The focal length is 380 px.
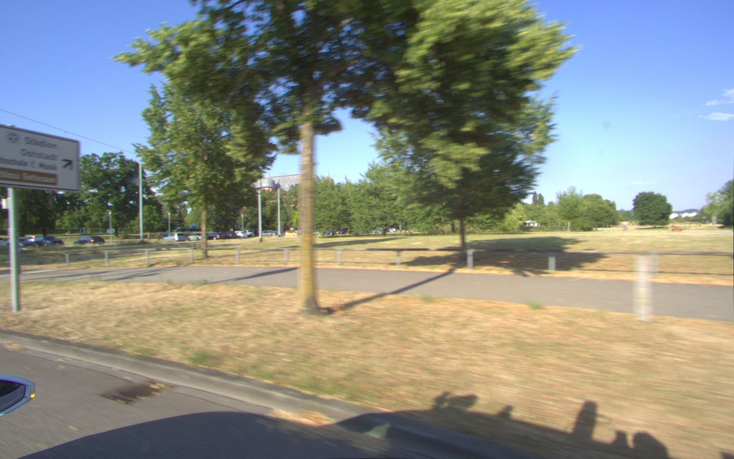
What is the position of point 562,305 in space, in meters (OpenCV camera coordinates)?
(3.59, 1.22, 6.92)

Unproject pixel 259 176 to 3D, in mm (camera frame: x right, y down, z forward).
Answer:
(-5111, -2731, 17765)

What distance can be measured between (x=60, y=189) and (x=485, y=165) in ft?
35.1

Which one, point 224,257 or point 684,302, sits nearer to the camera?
point 684,302

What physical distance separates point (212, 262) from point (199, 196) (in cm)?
405

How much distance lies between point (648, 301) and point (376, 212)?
38.8m

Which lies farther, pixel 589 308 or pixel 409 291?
pixel 409 291

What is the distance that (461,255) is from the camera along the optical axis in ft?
45.1

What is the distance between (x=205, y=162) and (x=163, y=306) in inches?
484

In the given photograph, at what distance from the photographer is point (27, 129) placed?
7392mm

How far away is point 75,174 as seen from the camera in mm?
8249

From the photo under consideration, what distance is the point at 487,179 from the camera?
1110 cm

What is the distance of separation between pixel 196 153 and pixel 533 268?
550 inches

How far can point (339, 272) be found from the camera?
1215 centimetres

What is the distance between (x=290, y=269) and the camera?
514 inches

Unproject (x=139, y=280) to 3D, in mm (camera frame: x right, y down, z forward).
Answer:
(-6968, 1290, 11467)

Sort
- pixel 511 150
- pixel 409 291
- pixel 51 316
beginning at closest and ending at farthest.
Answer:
1. pixel 51 316
2. pixel 409 291
3. pixel 511 150

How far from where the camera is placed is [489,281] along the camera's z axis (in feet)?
31.8

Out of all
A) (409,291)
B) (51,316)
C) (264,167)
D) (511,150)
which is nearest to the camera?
(51,316)

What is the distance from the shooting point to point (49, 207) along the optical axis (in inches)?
3004

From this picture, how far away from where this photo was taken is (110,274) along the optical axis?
13235mm

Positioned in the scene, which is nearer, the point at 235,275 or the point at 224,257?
the point at 235,275

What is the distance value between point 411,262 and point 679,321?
910cm
